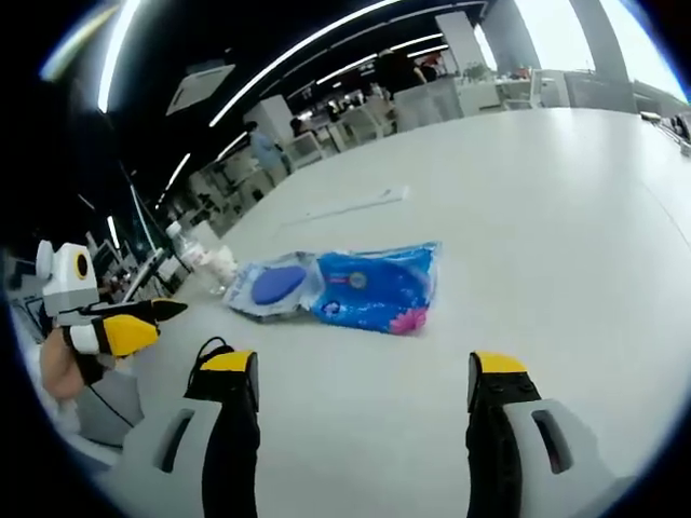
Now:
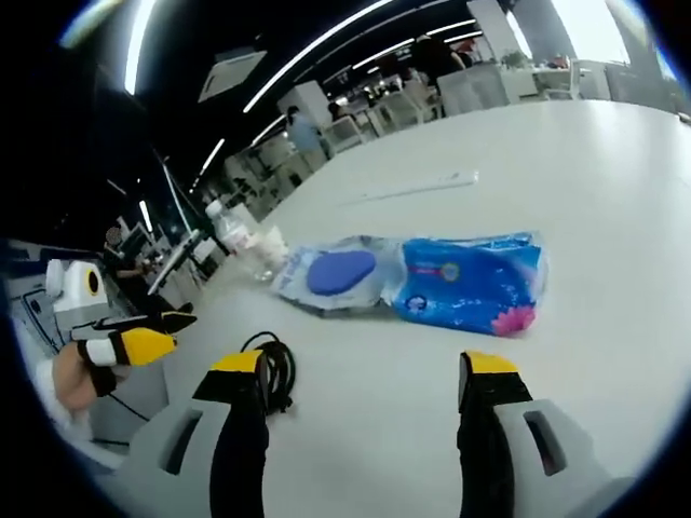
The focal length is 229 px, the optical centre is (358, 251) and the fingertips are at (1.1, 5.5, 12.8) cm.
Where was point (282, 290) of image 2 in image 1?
[231, 302]
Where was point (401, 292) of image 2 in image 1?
[318, 299]
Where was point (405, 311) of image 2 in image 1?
[322, 315]
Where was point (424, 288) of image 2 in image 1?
[338, 295]
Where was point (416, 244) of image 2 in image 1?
[329, 257]
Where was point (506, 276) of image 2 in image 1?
[406, 282]
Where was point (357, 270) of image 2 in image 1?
[290, 282]
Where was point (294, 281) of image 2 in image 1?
[241, 293]
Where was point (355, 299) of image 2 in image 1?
[285, 306]
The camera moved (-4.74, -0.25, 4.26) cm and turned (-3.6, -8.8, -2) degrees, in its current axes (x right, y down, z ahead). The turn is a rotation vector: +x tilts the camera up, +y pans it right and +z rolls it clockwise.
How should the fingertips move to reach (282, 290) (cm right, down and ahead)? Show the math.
Same point in image 1: (231, 302)
Lens distortion: too large to triangulate
Depth by eye ≈ 33.2 cm
Right of the camera ≈ -11.6 cm
Down from the camera ≈ 6.0 cm
From the fingertips = (right, down, depth) − fingertips = (-11.6, 6.0, 33.2) − (1.1, 5.5, 12.8) = (-12.7, 0.5, 20.4) cm
Is that point where the fingertips would close? no
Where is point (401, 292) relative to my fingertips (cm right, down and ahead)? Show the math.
Same point in image 1: (318, 299)
Lens distortion: small
With the camera's turn undone = (318, 299) rotated by (3.6, 8.8, 2) degrees = (352, 283)
Shift in x = 352 − 401 = -49 px
Pixels from centre = 352 − 358 = -6 px
Depth = (focal length × move right − pixels from centre × move ahead) ÷ shift = (229 × (-4.74) − (-6) × 4.26) ÷ (-49) = (-1085.46 − (-25.56)) ÷ (-49) = -1059.9 ÷ (-49) = 21.6 cm
Right of the camera = (x − centre x) × depth ÷ focal length = (401 − 358) × 21.6 ÷ 229 = 4.1 cm
Down from the camera = (y − centre y) × depth ÷ focal length = (292 − 251) × 21.6 ÷ 229 = 3.9 cm
From the fingertips = (right, down, depth) − fingertips = (4.1, 3.9, 21.6) − (1.1, 5.5, 12.8) = (3.0, -1.6, 8.8) cm
Is that point where the fingertips would close? no
